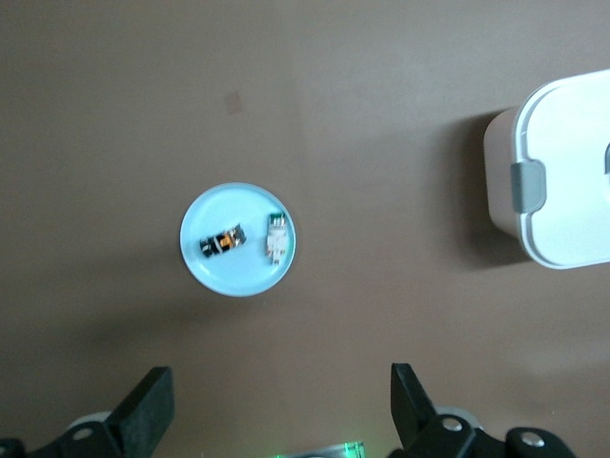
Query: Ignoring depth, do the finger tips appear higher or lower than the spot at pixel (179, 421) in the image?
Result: Higher.
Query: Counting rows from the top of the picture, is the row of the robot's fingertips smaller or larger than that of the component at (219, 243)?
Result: Larger.
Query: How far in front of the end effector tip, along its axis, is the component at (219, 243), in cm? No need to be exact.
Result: About 42 centimetres.
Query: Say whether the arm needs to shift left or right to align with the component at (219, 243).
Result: Left.
